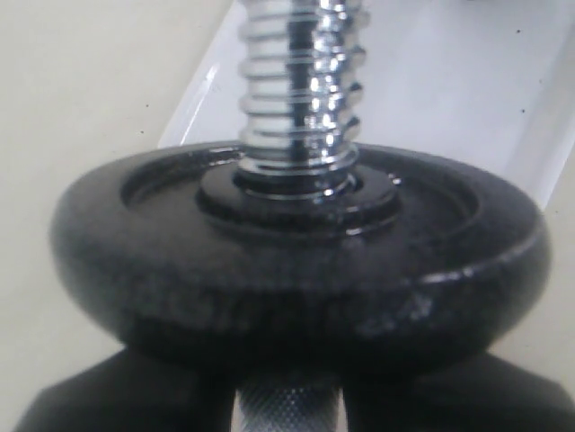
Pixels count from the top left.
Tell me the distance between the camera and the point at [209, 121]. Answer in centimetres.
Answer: Approximately 28.8 cm.
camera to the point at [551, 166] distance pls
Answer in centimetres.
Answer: Approximately 22.1 cm.
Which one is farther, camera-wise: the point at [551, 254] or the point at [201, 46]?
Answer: The point at [201, 46].
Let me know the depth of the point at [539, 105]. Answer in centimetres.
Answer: Approximately 23.2 cm.
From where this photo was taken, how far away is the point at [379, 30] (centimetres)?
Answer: Approximately 27.3 cm.
